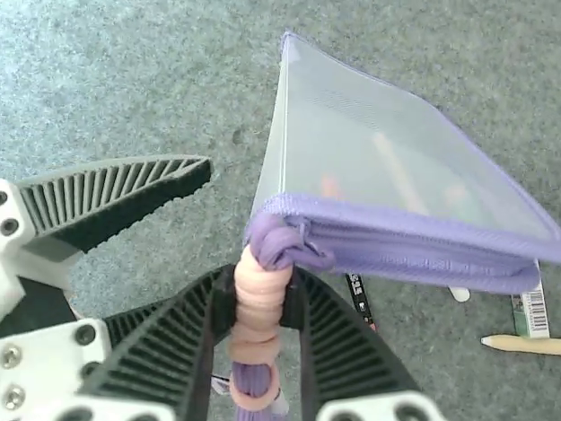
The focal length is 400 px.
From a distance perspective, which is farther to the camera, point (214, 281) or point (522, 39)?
point (522, 39)

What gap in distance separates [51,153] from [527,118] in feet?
1.248

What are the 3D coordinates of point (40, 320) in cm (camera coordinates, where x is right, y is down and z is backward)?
(-7.3, 3.3, -12.4)

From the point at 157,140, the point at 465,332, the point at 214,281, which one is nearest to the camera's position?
the point at 214,281

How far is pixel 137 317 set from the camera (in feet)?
0.402

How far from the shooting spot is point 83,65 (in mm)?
341

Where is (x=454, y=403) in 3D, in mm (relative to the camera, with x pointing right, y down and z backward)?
(125, 139, -289)

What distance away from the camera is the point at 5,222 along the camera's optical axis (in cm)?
12.3

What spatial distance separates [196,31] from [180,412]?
1.087 ft

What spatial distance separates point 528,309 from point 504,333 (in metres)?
0.027

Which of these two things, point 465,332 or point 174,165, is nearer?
point 174,165

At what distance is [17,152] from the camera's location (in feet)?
1.088

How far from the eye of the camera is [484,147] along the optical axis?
1.040ft

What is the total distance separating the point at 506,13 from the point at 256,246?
1.129 feet

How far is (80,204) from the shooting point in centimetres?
13.6

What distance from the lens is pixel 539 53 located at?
1.076 ft

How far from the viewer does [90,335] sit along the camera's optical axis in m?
0.117
